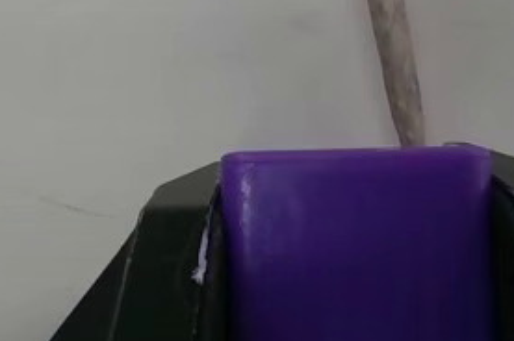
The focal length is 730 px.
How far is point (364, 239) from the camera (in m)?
0.077
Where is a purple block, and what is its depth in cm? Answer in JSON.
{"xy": [357, 249], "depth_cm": 7.7}
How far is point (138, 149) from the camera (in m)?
0.107
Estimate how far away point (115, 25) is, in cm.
11.3
